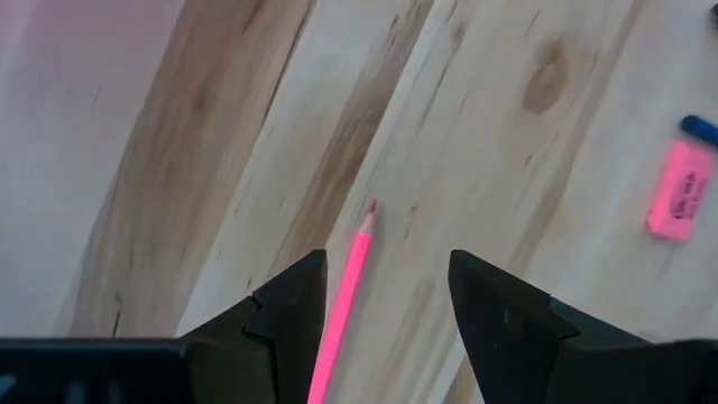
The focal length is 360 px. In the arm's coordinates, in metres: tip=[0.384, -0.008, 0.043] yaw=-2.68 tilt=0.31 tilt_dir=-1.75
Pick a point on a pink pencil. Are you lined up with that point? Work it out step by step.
Pink pencil: pixel (342, 296)
Spot straight below the gripper: (361, 235)
Offset right in the image ≈ -0.008 m
Offset up in the image ≈ -0.028 m
Image right, in the arm's axes = (cos(yaw), sin(yaw)) = (cos(-2.68), sin(-2.68)) = (-0.895, -0.445)
Image up, in the arm's axes = (-sin(yaw), cos(yaw)) = (0.445, -0.895)
Move = offset right × image right + offset up × image up = -0.008 × (-0.895, -0.445) + (-0.028) × (0.445, -0.895) = (-0.005, 0.029) m
Goal = tip + move = (0.384, -0.008) + (-0.005, 0.029) = (0.379, 0.021) m
Length of the move = √((-0.005)² + 0.029²) = 0.029 m
Lined up (within 0.02 m)? 0.029 ≥ 0.02, so no
